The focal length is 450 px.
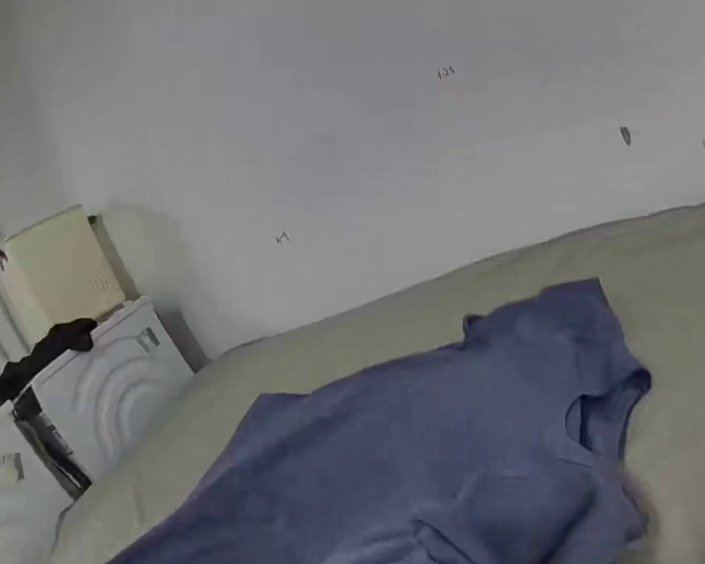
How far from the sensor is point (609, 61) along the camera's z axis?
2.738ft

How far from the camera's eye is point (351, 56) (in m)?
1.109

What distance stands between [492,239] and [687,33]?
2.275ft

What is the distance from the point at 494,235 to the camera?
1.090 m

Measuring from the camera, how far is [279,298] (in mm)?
1490

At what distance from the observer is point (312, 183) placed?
4.220 ft

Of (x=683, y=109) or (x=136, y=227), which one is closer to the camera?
(x=683, y=109)

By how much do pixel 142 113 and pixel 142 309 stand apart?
26.80 inches

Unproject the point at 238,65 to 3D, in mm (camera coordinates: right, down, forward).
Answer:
(-364, -640, 1259)

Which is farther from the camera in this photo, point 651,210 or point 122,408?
point 122,408

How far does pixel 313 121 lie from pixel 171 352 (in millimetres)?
949

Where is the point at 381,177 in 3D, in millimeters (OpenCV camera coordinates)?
(65, -275, 1184)

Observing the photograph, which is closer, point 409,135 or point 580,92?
point 580,92

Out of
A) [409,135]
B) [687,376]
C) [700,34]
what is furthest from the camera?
[409,135]

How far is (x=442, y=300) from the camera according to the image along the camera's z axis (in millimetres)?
884

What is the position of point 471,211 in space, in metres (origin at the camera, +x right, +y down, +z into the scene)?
(0.286, -0.182, 1.099)

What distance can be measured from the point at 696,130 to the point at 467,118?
0.530 m

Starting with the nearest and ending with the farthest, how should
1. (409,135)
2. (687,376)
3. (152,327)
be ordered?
1. (687,376)
2. (409,135)
3. (152,327)

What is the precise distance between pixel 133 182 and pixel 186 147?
1.079 ft

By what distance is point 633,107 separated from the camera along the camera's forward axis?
84.0cm

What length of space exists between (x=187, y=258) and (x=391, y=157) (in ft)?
2.831

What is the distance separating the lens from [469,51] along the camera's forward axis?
3.198ft

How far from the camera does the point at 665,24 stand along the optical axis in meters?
0.743
